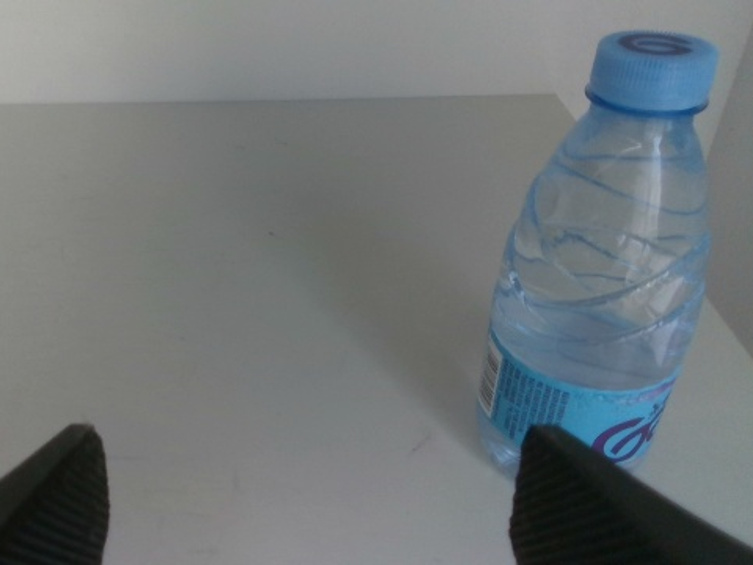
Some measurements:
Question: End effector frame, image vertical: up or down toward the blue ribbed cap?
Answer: I'd say up.

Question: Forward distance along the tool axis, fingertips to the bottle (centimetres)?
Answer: Around 10 cm forward.

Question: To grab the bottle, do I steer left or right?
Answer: Right, no doubt.

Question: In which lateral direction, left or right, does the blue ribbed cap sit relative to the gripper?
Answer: Hmm, right.

